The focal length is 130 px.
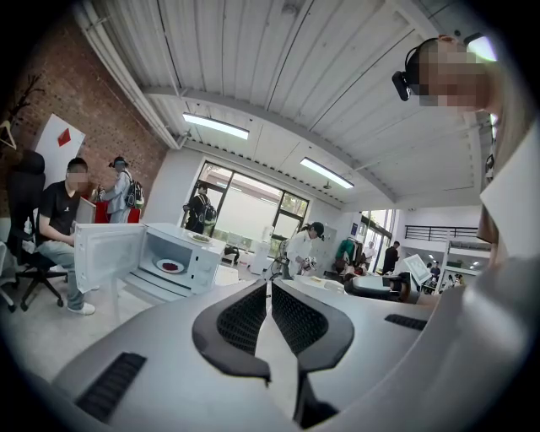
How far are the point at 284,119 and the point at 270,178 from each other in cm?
209.5

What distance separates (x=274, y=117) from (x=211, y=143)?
7.440 feet

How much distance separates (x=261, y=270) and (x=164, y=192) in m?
3.52

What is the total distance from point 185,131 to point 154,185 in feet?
6.48

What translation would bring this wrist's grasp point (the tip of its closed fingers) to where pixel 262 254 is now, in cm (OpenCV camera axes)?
(-20.3, 88.8, 318.2)

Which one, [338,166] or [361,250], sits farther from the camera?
[361,250]

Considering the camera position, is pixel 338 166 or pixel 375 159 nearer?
pixel 375 159

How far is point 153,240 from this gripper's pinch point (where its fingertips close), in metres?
0.86

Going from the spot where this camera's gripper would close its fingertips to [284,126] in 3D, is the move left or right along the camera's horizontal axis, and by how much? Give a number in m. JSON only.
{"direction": "right", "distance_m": 0.215}

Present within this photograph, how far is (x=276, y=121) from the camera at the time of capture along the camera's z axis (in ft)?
5.49

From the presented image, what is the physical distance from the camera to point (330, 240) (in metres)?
3.71

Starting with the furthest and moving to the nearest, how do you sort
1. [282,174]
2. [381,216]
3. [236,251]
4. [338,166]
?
[381,216]
[282,174]
[236,251]
[338,166]

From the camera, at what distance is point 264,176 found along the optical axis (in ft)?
12.22

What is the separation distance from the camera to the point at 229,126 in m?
1.75

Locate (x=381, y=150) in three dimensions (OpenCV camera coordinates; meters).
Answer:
(1.796, -1.101, 1.525)

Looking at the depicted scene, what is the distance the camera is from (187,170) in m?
3.17

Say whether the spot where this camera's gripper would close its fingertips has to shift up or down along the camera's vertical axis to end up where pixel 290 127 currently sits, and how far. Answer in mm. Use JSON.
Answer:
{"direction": "up", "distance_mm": 1469}

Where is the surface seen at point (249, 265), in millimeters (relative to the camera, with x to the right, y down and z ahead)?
(-574, 1282, 3366)

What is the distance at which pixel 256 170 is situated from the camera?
3.62m

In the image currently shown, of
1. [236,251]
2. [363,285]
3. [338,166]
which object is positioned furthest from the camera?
[236,251]

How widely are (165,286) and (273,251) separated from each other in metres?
3.71

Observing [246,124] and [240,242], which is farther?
[240,242]

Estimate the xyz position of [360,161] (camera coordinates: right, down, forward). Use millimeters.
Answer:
(1705, -1082, 2000)

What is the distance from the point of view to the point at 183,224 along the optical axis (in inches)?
131.05

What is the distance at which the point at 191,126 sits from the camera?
2438mm

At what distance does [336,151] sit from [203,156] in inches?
134.96

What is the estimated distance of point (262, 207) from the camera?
4.00 metres
